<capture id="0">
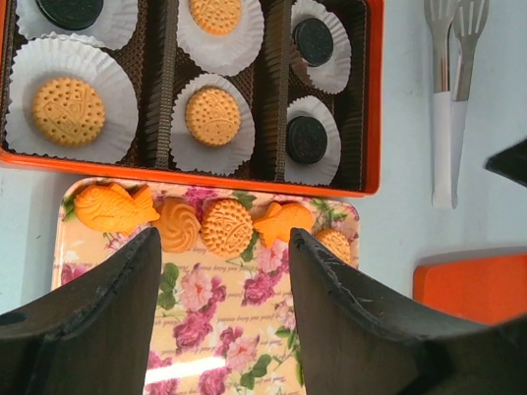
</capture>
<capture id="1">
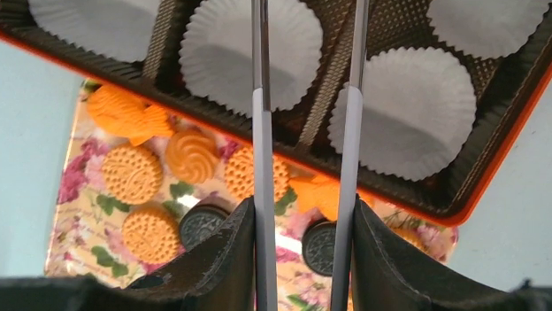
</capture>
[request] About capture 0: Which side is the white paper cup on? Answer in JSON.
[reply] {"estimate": "left"}
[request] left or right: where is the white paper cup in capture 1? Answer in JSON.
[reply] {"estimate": "right"}
